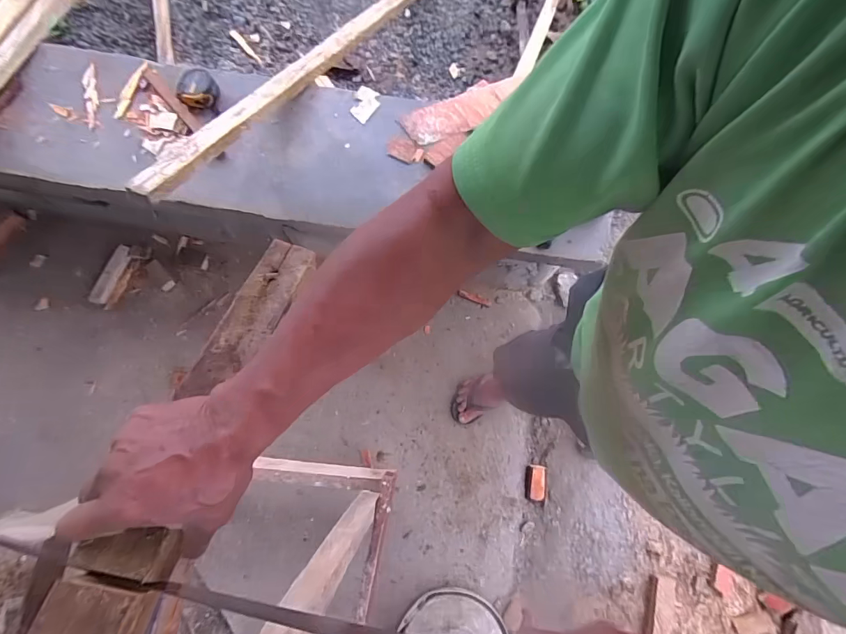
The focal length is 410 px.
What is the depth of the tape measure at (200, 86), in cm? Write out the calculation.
Opposite edges: (175, 89), (220, 89)
Physical size ≈ 10.0 cm
Size in pixels = 220 - 175 = 45 px
Depth = focal length · physical size / size in pixels = 410 · 10.0 / 45 = 91.1 cm
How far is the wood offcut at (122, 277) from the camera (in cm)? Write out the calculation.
Opposite edges: (137, 245), (96, 305)
Physical size ≈ 23.4 cm
Size in pixels = √((137 - 96)² + (305 - 245)²) = 73 px
Depth = focal length · physical size / size in pixels = 410 · 23.4 / 73 = 131.4 cm
